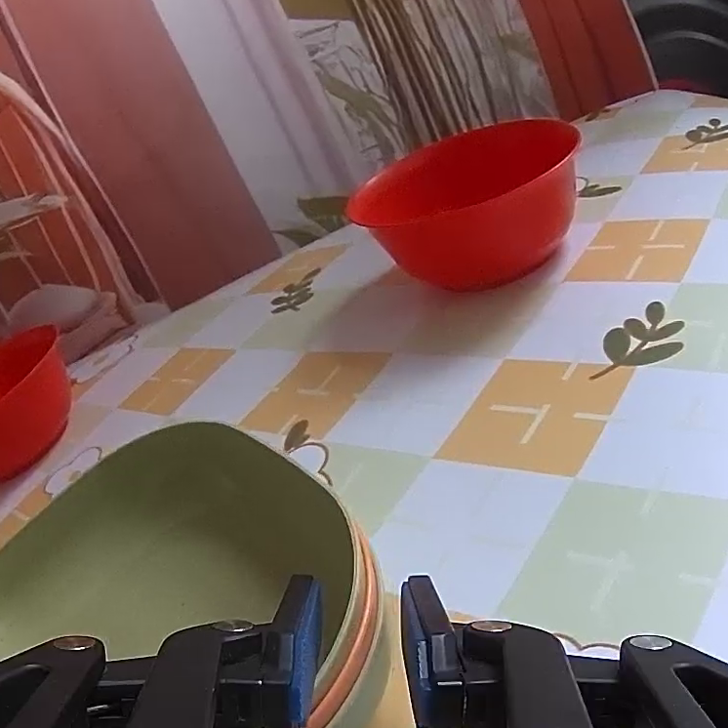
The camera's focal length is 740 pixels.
The green plate at (188, 526) stays where it is. Does the red bowl at (508, 222) need to be moved left or right to reach it?
=> left
Looking from the red bowl at (508, 222) in the image, is the green plate at (188, 526) up or down?
=> down
From this view, does the red bowl at (508, 222) appear wider than 41 mm? (yes/no)
=> yes
